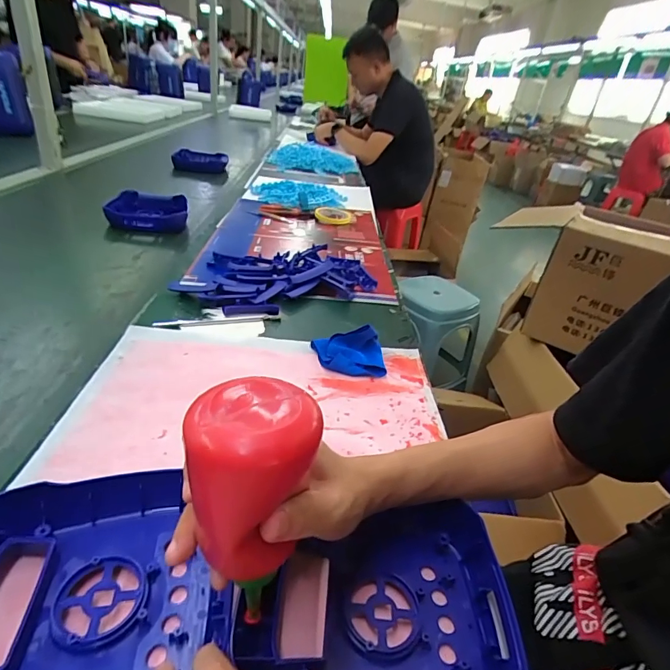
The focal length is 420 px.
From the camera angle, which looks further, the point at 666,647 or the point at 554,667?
the point at 554,667

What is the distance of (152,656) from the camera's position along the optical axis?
0.266m

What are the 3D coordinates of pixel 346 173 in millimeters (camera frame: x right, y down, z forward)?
(47, -673, 1772)

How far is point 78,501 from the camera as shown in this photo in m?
0.328

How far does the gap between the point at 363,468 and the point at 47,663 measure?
223mm

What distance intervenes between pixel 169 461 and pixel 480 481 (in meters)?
0.277

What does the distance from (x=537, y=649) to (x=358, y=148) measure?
2.358 m

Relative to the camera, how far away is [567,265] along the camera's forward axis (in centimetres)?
113.3

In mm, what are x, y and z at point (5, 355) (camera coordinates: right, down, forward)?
(-400, 25, 516)

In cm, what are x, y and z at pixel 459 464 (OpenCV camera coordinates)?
(10.0, 10.5, 34.2)

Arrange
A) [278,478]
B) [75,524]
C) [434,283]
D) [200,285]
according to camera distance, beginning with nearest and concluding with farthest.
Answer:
[278,478]
[75,524]
[200,285]
[434,283]

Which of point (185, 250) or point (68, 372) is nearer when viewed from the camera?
point (68, 372)

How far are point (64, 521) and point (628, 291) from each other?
48.88 inches

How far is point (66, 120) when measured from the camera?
203.7 centimetres

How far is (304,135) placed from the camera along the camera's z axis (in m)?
2.526

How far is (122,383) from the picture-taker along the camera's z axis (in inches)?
18.93

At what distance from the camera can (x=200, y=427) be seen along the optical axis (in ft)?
0.615

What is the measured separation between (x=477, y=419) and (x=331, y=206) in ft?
2.415

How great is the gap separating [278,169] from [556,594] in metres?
1.543

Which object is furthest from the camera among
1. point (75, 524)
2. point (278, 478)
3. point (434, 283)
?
point (434, 283)

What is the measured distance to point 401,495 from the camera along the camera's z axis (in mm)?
311

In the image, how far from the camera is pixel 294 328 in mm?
640

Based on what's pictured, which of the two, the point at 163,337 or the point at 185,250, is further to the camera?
the point at 185,250
